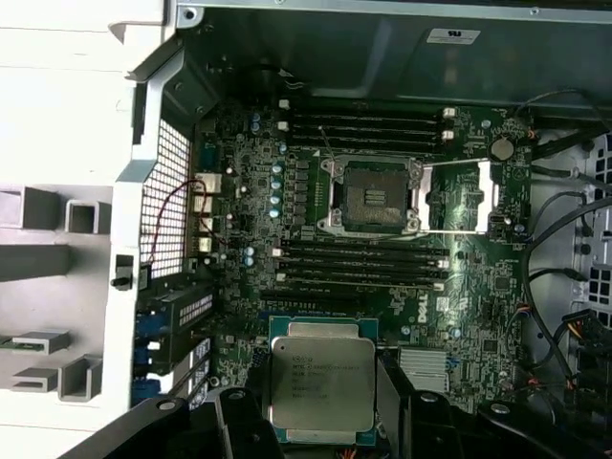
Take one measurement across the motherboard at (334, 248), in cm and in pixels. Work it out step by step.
True size: about 30.0 cm
Edges: (193, 239), (518, 262)
Apparent size = sqrt((518 - 193)^2 + (262 - 239)^2) = 326 px
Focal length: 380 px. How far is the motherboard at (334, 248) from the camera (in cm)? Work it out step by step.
Distance = focal length * true size / apparent size = 380 * 30.0 / 326 = 35.0 cm
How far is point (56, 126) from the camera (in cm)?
38.2
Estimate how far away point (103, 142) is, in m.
0.379
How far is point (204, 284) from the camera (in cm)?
33.2
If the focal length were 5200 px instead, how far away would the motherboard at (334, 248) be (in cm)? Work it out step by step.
Distance = focal length * true size / apparent size = 5200 * 30.0 / 326 = 478.5 cm
